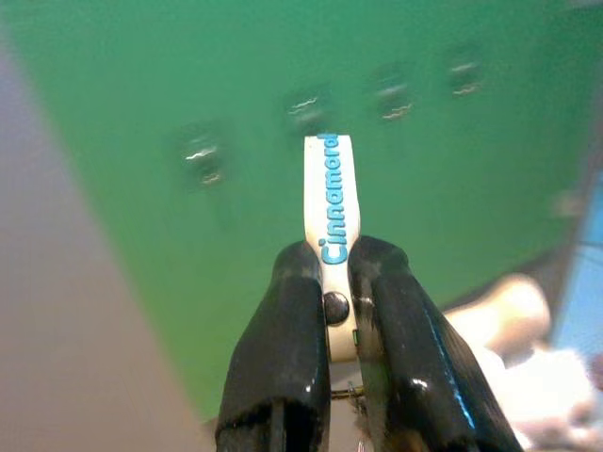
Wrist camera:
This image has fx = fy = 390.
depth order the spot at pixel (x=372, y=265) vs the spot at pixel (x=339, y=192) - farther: the spot at pixel (x=339, y=192)
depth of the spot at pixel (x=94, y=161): 0.30 metres
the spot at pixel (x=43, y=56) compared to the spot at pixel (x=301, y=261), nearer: the spot at pixel (x=301, y=261)
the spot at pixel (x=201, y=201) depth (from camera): 0.35 metres
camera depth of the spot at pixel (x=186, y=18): 0.29 metres
